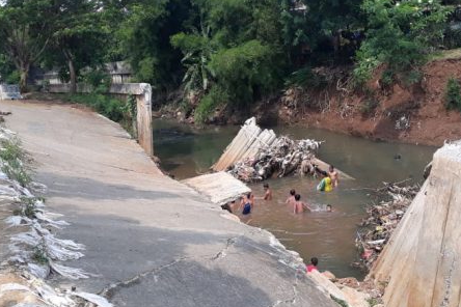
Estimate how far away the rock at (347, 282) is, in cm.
973.4
